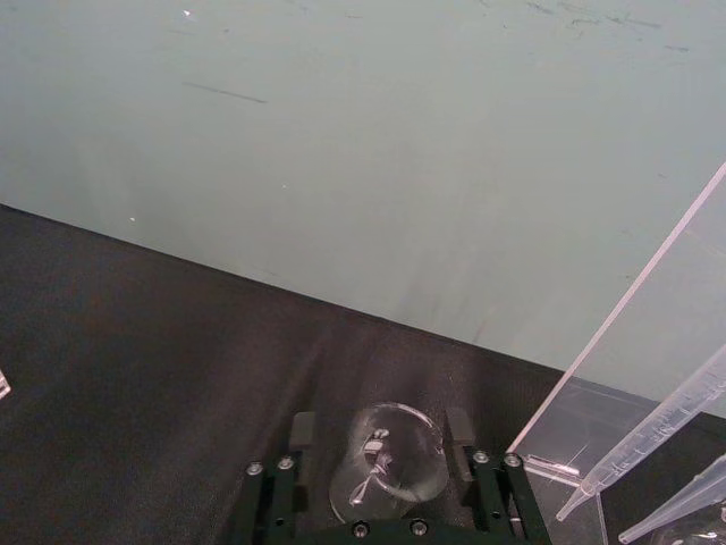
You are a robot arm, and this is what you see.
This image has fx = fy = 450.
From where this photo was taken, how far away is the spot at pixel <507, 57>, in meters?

0.503 m

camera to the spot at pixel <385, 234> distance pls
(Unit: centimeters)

70.3 cm

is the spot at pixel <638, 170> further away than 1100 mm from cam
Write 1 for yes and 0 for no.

0

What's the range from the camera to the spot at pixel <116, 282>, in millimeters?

278 mm

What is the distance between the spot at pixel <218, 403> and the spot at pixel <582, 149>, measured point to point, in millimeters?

517 mm

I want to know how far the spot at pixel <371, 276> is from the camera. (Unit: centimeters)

76.6 cm

